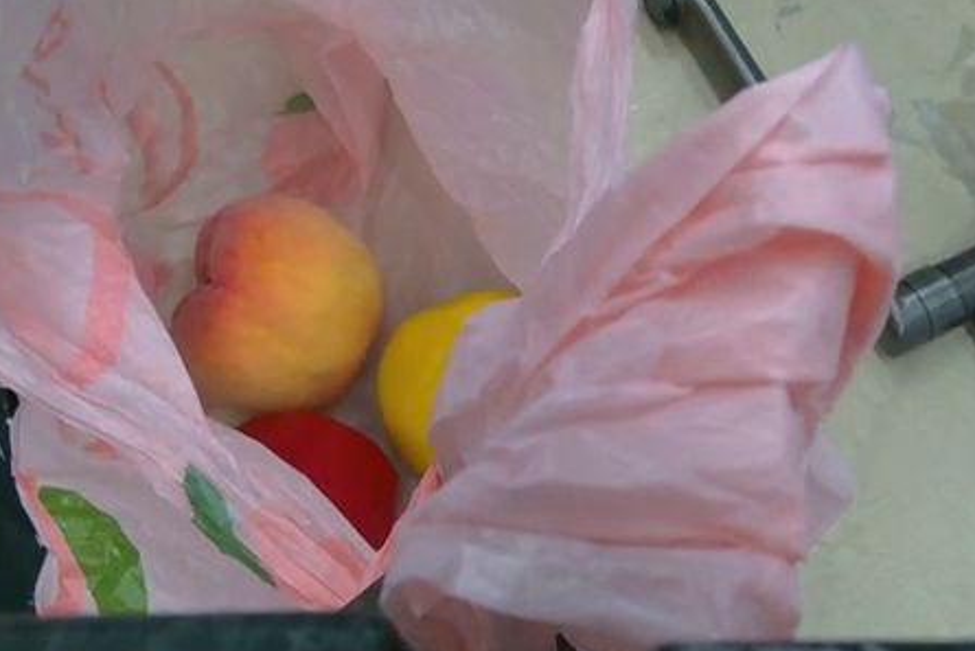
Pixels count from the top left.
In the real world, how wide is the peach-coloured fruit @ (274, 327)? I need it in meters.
About 0.060 meters, judging by the image.
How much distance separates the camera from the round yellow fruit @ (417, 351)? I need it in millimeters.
It's 324 millimeters away.
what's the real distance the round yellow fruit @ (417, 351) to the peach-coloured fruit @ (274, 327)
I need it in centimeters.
approx 4.8 centimeters
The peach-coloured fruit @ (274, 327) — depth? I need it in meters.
The camera is 0.316 meters from the peach-coloured fruit @ (274, 327).
